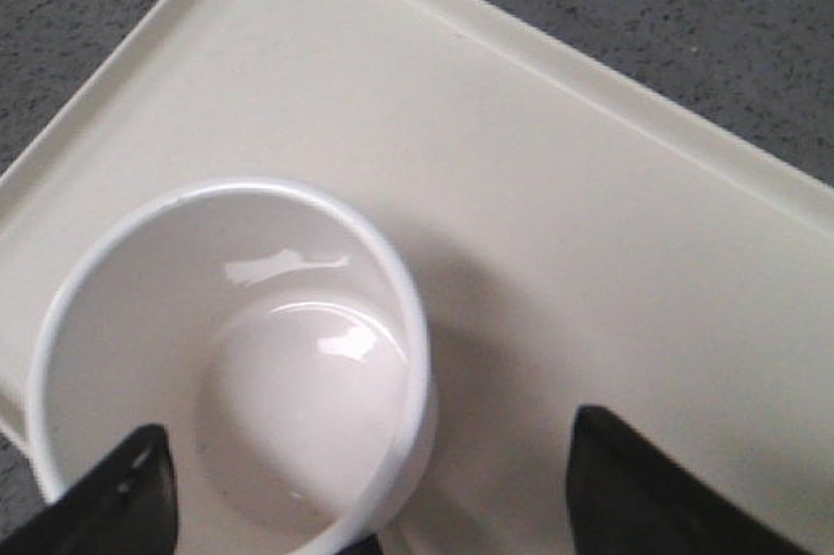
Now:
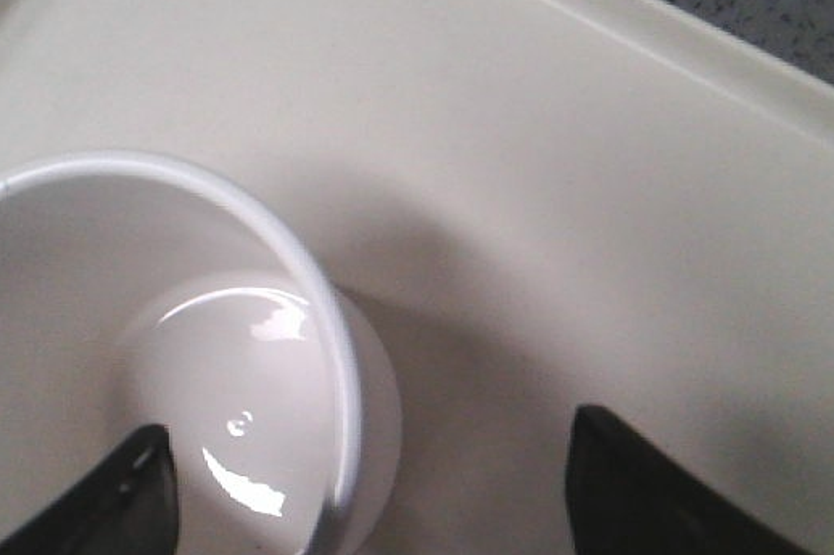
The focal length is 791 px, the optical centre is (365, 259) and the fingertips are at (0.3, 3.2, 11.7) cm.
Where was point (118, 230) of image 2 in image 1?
[243, 239]
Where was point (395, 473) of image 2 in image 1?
[429, 458]
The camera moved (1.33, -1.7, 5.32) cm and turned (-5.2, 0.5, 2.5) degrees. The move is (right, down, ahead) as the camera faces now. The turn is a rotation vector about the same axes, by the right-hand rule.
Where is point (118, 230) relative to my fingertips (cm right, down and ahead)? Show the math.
In image 1: (243, 239)
Lens distortion: small
With the camera's turn undone = (243, 239) rotated by (5.2, -0.5, -2.5) degrees = (233, 172)
Disparity in x = 233 − 118 = 115 px
Pixels from centre = 233 − 365 = -132 px
Depth = (focal length × move right − pixels from centre × move ahead) ÷ disparity = (791 × 1.33 − (-132) × 5.32) ÷ 115 = (1052.03 − (-702.24)) ÷ 115 = 1754.27 ÷ 115 = 15.3 cm
Right of the camera = (x − centre x) × depth ÷ focal length = (118 − 365) × 15.3 ÷ 791 = -4.8 cm
Down from the camera = (y − centre y) × depth ÷ focal length = (230 − 259) × 15.3 ÷ 791 = -0.6 cm
Offset = (right, down, depth) − fingertips = (-4.8, -0.6, 15.3) − (0.3, 3.2, 11.7) = (-5.1, -3.8, 3.6) cm
Between the fingers? no
